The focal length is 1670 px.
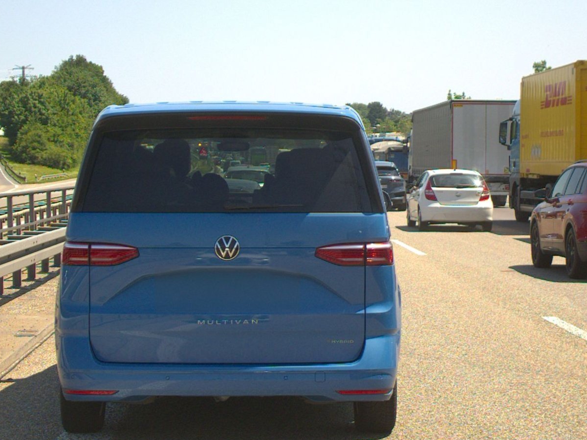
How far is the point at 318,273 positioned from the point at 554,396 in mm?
3176

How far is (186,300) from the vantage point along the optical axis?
851cm

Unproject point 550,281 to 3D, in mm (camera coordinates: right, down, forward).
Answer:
(3393, 809, 22168)

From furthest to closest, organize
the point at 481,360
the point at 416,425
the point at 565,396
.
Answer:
the point at 481,360 → the point at 565,396 → the point at 416,425

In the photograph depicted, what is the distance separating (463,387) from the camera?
11.7 metres

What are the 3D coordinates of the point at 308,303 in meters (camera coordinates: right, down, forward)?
(0.08, 0.44, 8.83)

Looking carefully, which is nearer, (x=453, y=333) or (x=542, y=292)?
(x=453, y=333)

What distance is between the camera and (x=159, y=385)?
8665mm

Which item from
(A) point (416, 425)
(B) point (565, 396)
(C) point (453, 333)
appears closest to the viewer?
(A) point (416, 425)

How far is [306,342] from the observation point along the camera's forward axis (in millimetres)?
8751

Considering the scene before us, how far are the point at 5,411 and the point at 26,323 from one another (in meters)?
4.86

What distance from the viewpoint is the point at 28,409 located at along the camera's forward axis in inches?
415

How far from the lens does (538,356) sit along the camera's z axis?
13541mm

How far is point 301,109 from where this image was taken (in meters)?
9.29

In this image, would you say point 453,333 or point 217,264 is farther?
point 453,333

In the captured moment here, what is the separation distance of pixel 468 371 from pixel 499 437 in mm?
3155

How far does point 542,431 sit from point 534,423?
0.39 m

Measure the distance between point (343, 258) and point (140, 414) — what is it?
1616 mm

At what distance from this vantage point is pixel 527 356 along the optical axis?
1354cm

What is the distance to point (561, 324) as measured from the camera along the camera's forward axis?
16.4m

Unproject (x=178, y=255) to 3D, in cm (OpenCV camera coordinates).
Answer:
(-60, 18, 872)

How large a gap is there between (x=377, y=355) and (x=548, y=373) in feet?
12.9

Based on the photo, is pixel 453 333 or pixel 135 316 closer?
pixel 135 316
